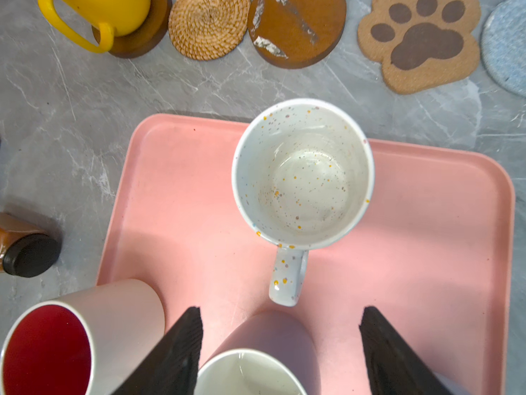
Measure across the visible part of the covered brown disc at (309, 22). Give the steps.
Actual size ≈ 10.7 cm
Edges: (247, 22), (344, 22)
Size in pixels = 344 - 247 = 97 px
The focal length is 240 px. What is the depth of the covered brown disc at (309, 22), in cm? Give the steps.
Distance from the camera = focal length × actual size / size in pixels = 240 × 10.7 / 97 = 26.5 cm
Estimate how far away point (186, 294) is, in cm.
24.7
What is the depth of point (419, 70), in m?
0.237
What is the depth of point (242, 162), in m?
0.163
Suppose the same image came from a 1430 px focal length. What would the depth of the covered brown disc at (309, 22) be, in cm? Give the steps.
Distance from the camera = focal length × actual size / size in pixels = 1430 × 10.7 / 97 = 157.7 cm
